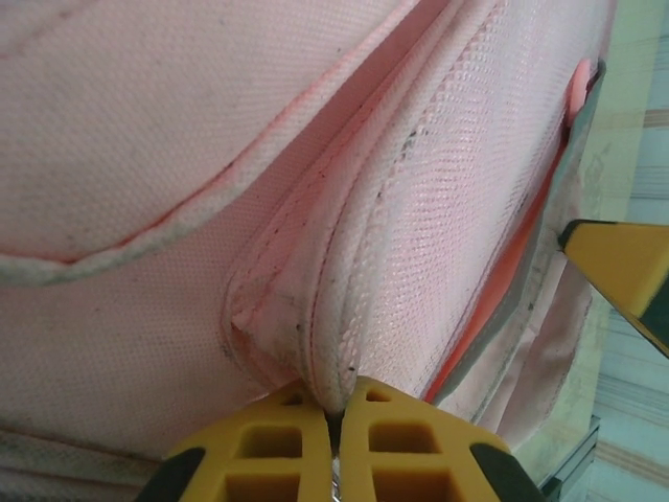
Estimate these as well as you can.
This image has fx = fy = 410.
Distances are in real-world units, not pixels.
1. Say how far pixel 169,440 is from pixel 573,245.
17.5 cm
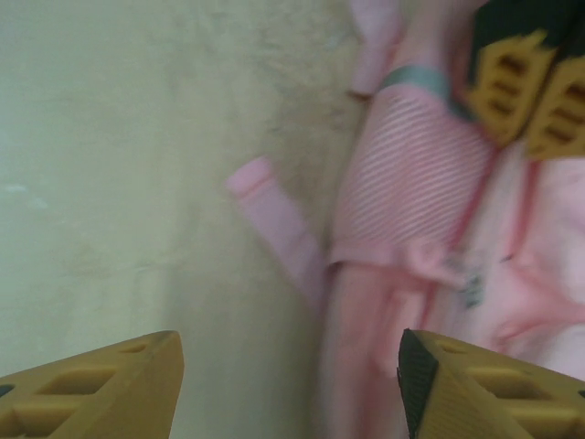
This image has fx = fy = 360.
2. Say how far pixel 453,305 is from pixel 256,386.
10.5 cm
